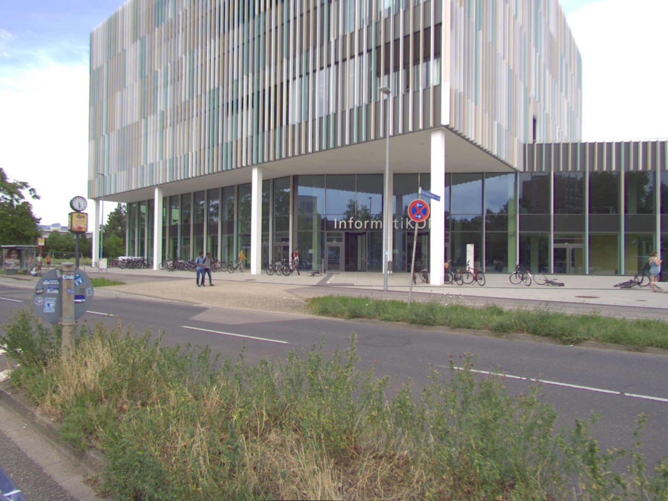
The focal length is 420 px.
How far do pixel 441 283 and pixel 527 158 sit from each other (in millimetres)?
16749

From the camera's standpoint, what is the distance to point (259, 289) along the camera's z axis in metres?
19.5

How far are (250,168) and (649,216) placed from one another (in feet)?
98.9

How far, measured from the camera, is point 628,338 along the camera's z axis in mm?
8025

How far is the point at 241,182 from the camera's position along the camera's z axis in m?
37.3

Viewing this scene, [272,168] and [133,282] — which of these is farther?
[272,168]

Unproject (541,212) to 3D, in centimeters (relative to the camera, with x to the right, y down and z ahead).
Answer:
(1593, -284, 3317)

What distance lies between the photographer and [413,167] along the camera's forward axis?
1244 inches

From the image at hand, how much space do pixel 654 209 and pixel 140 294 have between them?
36.2 meters

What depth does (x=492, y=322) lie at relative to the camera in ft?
31.0

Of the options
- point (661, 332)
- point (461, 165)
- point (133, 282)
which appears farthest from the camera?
point (461, 165)

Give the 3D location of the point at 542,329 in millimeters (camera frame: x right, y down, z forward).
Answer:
(4211, 1558, 8749)

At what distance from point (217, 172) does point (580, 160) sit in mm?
28396

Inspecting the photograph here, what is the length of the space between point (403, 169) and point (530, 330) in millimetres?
24459

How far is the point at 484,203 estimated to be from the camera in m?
33.4

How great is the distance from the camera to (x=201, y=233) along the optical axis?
42516mm

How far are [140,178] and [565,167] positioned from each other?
1506 inches

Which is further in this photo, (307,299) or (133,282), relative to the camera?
(133,282)

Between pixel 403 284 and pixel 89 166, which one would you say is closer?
pixel 403 284

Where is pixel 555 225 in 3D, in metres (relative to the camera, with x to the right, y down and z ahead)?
(16.99, -1.85, 33.16)

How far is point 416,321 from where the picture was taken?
10.2m

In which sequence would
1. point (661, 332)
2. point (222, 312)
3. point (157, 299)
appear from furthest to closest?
point (157, 299)
point (222, 312)
point (661, 332)

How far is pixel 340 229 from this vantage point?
112 ft
